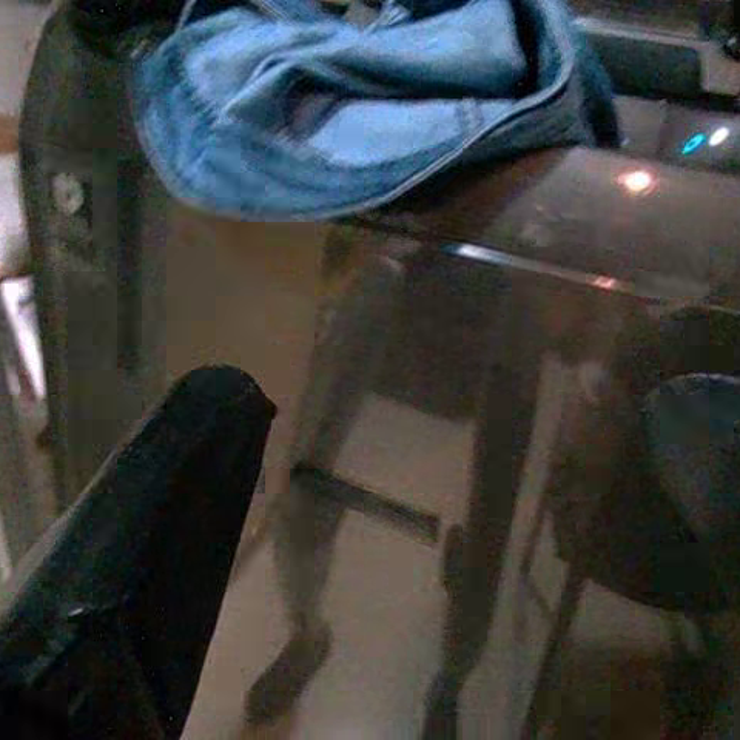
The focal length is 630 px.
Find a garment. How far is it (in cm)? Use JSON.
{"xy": [353, 108], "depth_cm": 23.9}
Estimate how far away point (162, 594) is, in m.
0.06
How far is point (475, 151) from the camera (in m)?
0.23
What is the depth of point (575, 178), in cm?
24.2
